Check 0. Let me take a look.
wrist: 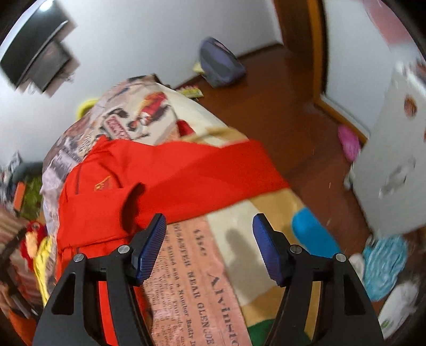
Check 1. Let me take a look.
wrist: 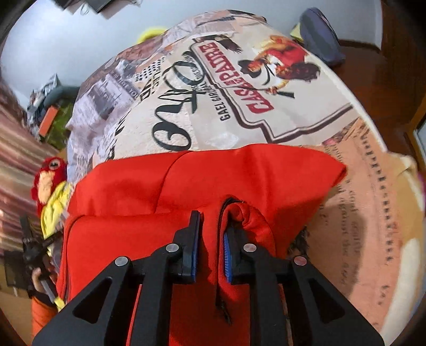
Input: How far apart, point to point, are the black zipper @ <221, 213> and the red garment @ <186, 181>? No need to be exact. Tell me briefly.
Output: Straight line: 47 mm.
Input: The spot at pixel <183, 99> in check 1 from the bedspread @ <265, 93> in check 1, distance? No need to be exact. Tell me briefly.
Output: They're about 125 mm apart.
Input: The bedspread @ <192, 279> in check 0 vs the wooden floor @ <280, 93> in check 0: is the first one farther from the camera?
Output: No.
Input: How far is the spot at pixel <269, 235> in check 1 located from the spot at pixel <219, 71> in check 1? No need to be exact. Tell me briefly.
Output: roughly 298 mm
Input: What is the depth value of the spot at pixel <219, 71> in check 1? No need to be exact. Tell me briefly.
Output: That's 272 mm.
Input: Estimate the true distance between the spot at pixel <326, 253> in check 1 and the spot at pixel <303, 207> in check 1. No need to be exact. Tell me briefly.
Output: Somewhere around 60 mm.
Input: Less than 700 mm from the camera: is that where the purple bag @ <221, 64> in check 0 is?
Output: No.
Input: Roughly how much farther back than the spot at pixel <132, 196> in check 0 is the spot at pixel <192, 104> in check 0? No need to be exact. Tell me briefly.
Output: It's 194 mm farther away.
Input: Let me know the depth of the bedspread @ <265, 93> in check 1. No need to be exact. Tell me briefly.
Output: Estimated at 216 mm.
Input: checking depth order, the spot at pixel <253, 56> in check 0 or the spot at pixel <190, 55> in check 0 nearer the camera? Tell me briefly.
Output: That would be the spot at pixel <190, 55> in check 0.
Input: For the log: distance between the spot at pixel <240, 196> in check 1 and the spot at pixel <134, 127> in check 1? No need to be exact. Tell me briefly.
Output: roughly 200 mm
